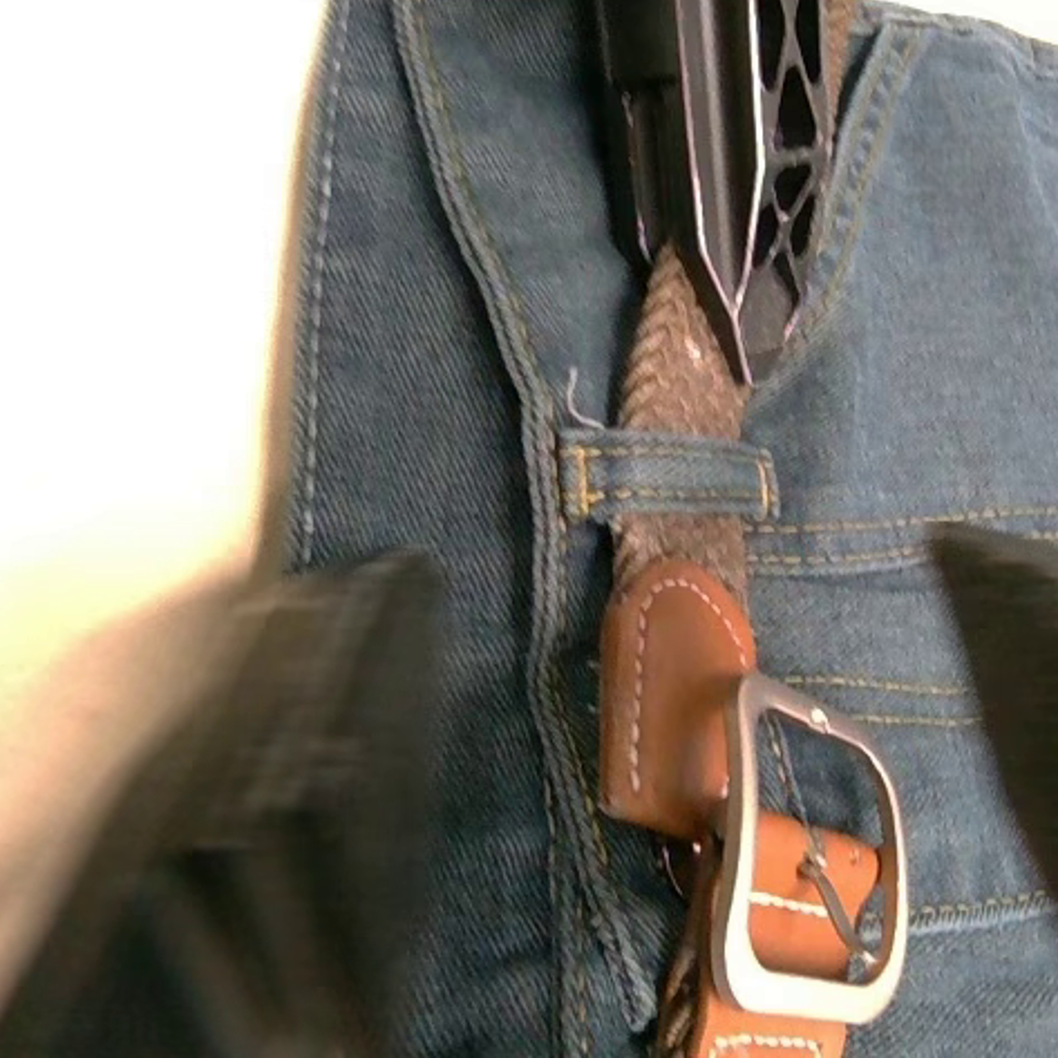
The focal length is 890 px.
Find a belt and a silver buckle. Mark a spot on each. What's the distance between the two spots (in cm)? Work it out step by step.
Belt: at (719, 139), depth ≈ 12.7 cm
Silver buckle: at (748, 985), depth ≈ 9.7 cm
Gap across the image ≈ 10.6 cm
Depth gap = 12.7 - 9.7 = 3.0 cm
Distance = sqrt(gap across the image^2 + depth gap^2) = sqrt(10.6^2 + 3.0^2) = 11.0 cm
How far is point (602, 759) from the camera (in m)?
0.104
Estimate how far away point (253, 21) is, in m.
0.139
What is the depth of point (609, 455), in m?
0.117
